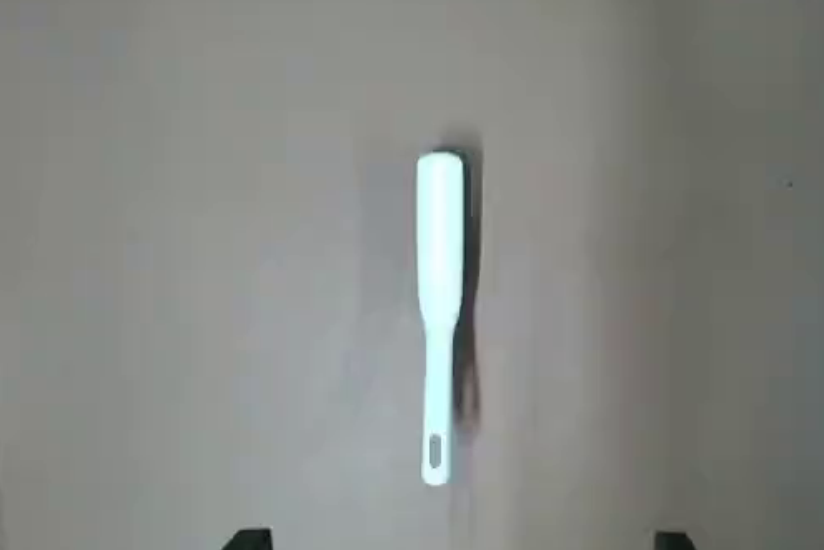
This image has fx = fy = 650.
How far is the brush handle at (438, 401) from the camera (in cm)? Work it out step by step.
True span ≈ 12.7 cm
Endpoints: (435, 485), (441, 334)
Span in pixels = √((441 − 435)² + (485 − 334)²) = 151 px
Distance from the camera = focal length × true span ÷ span in pixels = 650 × 12.7 ÷ 151 = 54.7 cm
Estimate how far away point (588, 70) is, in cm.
56.7
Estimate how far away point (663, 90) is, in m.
0.568
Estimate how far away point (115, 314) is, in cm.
61.1
